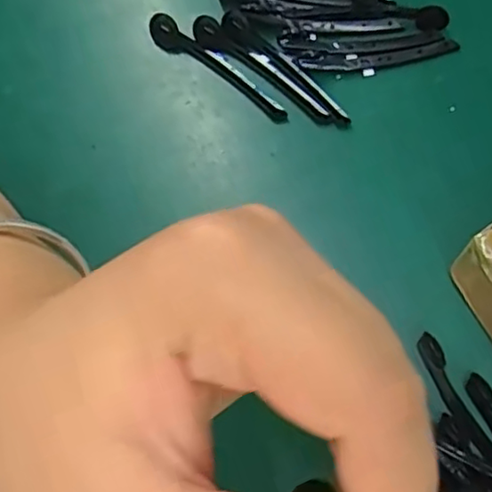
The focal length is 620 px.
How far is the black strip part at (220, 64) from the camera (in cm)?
27.6
